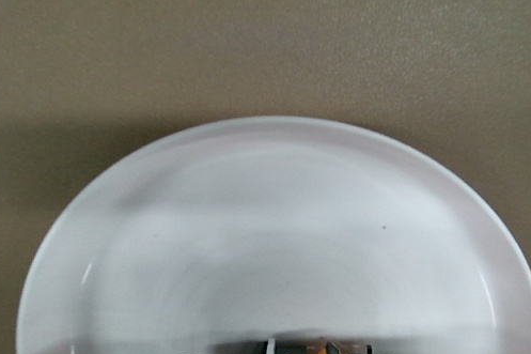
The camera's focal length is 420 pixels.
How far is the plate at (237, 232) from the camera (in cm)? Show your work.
Actual span ~ 16.3 cm
Edge pixels: (26, 280), (528, 270)
Span in pixels = sqrt((528 - 26)**2 + (280 - 270)**2) = 502 px
Depth = focal length * actual span / span in pixels = 420 * 16.3 / 502 = 13.6 cm
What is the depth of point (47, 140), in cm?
13.9
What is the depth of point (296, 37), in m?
0.131
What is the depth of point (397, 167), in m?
0.133
